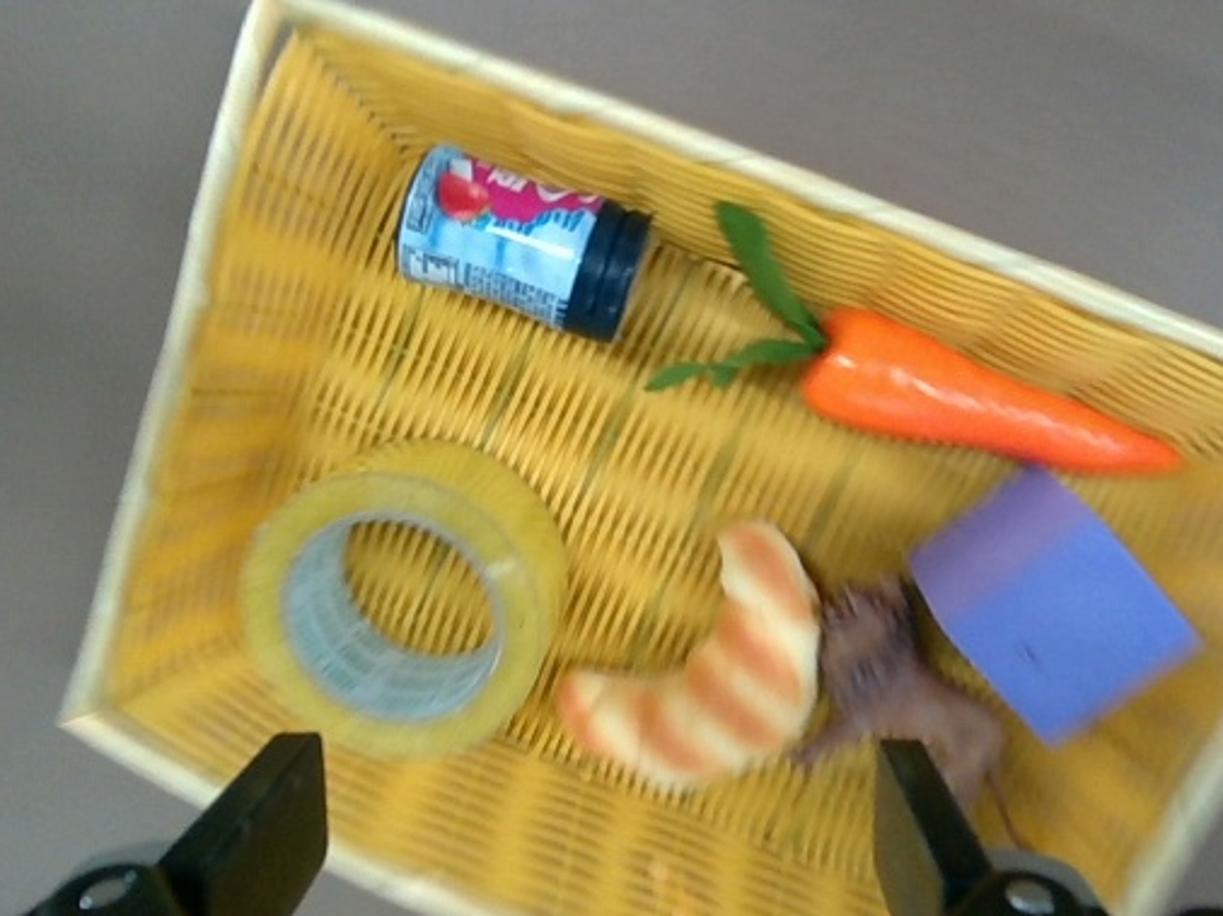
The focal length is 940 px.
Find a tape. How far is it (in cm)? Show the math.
Location: (378, 694)
Endpoints: (270, 680), (555, 525)
Size in pixels = √((555 − 270)² + (680 − 525)²) = 324 px
Real size ≈ 12.0 cm
Depth = focal length × real size / size in pixels = 940 × 12.0 / 324 = 34.8 cm
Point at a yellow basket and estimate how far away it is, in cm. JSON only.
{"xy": [308, 356], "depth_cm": 36.4}
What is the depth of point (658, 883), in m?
0.367
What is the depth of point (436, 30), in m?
0.346
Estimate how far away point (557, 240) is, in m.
0.305
